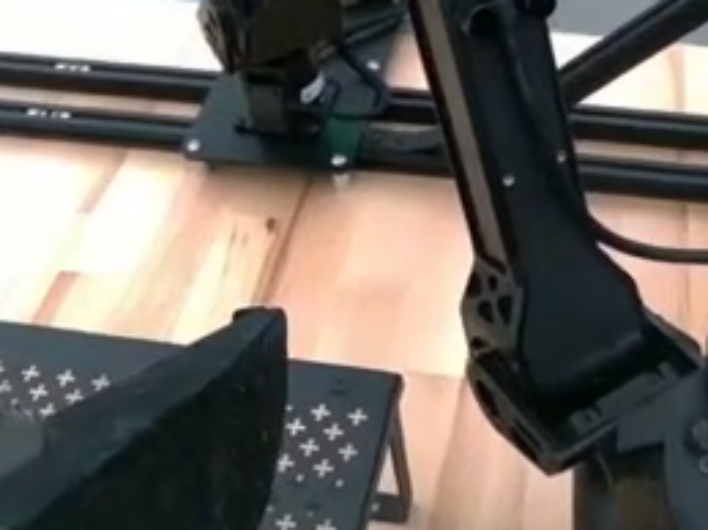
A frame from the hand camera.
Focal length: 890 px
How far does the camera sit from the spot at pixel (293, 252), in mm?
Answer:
Depth: 622 mm.
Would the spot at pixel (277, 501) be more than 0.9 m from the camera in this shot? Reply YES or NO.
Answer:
NO.
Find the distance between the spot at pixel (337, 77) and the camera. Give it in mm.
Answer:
The depth is 670 mm.
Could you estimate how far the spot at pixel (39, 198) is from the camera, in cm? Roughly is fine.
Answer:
Close to 68 cm.
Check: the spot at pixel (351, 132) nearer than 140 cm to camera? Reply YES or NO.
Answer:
YES.
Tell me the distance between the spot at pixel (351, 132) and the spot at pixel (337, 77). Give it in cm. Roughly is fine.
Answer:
Just about 5 cm.
